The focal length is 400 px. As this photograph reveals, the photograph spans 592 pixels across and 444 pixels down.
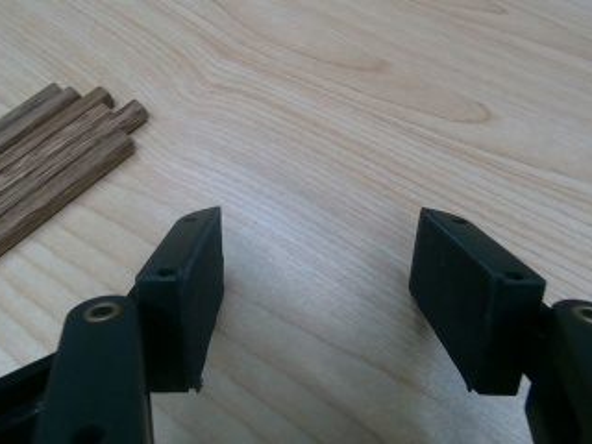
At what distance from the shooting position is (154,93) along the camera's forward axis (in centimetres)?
14.3

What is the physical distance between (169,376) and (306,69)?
12.1 centimetres

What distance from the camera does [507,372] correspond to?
0.07m

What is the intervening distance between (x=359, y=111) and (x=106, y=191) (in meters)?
0.09

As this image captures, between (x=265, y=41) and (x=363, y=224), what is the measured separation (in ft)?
0.29

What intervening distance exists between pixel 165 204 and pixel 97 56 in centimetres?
7.8

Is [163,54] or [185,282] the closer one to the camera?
[185,282]

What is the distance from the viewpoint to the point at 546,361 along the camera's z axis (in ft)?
0.21

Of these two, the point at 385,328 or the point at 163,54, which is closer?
the point at 385,328

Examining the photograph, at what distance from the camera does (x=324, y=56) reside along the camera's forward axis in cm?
15.5

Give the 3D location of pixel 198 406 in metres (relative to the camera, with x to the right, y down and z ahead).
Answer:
(-0.023, 0.043, 0.092)

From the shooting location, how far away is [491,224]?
11.9 centimetres

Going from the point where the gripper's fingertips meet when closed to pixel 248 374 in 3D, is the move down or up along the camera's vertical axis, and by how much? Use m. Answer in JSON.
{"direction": "down", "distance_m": 0.030}

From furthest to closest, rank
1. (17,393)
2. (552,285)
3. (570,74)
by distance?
(570,74) → (552,285) → (17,393)

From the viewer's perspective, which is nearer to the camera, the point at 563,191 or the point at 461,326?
the point at 461,326

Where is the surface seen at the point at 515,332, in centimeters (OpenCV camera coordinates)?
(3.6, 1.8, 6.8)

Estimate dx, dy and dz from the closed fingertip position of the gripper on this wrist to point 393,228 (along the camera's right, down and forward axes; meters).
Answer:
(0.024, -0.005, 0.005)

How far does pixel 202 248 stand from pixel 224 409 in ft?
0.14

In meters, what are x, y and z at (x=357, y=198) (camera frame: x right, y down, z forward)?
(0.019, -0.007, 0.123)

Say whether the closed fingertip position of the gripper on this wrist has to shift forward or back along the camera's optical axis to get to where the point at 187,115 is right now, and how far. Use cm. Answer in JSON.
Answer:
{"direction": "forward", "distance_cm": 2.5}

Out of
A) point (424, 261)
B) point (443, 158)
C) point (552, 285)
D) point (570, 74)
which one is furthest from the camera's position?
point (570, 74)

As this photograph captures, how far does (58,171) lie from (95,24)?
7.9 centimetres

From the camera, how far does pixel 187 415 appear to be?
91 millimetres

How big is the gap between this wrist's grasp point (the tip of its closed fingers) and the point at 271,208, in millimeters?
17

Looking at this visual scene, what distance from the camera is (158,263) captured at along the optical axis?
2.73 inches

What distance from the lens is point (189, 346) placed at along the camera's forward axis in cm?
6.9

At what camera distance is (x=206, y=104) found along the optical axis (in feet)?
0.46
